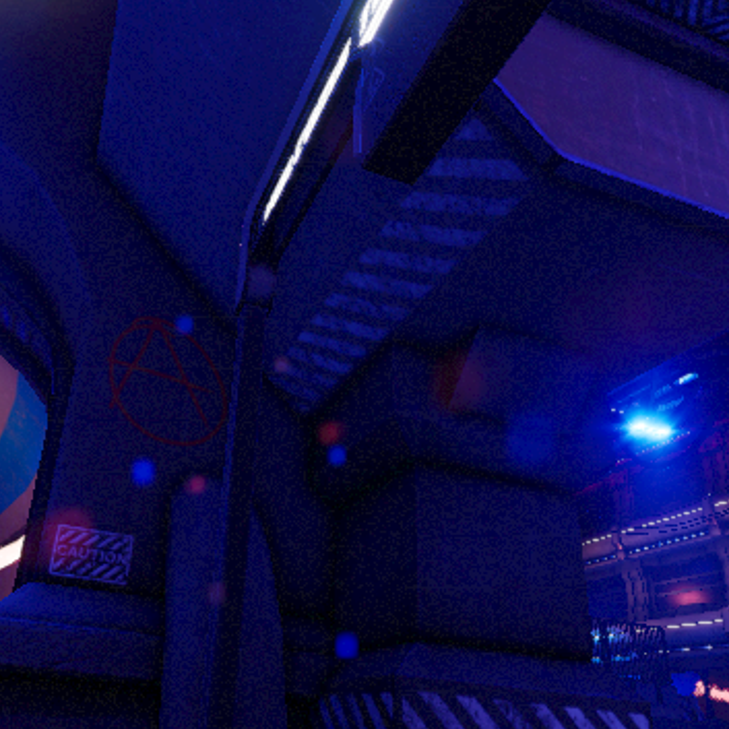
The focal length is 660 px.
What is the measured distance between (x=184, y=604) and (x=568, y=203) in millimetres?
5003

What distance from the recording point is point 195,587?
6384 mm

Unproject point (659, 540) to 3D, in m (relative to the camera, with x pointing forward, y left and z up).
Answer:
(32.12, -13.26, -8.30)

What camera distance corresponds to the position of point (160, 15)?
751 cm

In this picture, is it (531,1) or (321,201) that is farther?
(321,201)

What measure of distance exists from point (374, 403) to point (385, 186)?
230 cm

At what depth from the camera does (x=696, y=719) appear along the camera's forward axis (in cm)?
2204

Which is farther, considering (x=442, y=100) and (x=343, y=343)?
(x=343, y=343)

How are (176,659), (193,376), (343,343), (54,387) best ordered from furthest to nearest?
(54,387) > (193,376) > (343,343) > (176,659)

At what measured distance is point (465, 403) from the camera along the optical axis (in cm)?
753

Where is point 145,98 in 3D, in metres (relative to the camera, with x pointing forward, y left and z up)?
(8.31, 2.73, 3.20)

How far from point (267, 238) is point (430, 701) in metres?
4.28

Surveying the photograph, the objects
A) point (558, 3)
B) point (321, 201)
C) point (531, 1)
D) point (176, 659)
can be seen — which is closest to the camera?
point (531, 1)

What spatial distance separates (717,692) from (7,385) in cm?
2993

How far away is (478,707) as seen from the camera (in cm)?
599

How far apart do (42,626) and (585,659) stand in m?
5.70

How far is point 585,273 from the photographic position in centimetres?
670

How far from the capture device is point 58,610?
6.40 metres

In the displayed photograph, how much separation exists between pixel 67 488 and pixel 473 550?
4.73 metres

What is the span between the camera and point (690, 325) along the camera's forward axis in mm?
7461

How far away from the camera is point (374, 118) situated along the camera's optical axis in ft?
10.8

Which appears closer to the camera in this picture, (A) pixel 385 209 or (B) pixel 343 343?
(A) pixel 385 209

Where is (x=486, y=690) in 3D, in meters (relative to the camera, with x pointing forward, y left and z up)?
(6.11, -1.13, -3.09)
